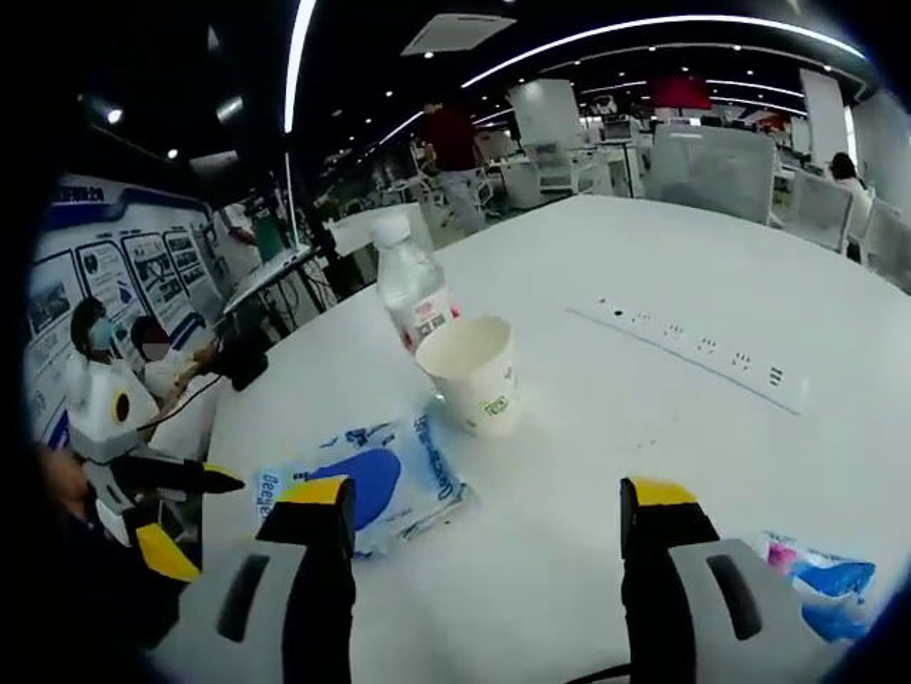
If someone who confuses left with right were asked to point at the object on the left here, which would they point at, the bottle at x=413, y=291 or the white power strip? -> The white power strip
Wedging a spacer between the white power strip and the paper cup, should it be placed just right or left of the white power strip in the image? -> Left
